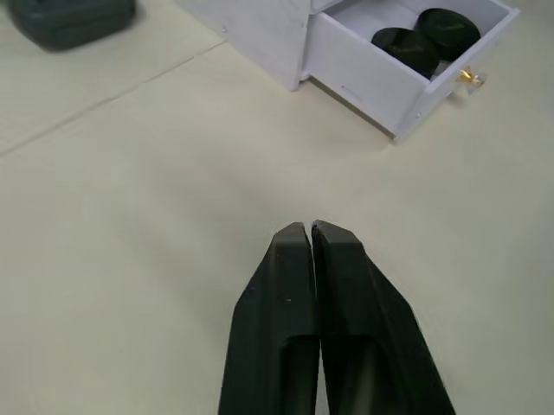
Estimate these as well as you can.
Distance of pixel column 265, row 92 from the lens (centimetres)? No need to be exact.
28

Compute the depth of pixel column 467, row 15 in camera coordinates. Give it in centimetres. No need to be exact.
30

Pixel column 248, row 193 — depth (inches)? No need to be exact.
9

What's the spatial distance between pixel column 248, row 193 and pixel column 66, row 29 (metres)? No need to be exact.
0.21

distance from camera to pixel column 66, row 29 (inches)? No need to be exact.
11

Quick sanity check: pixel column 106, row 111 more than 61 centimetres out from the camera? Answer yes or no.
no

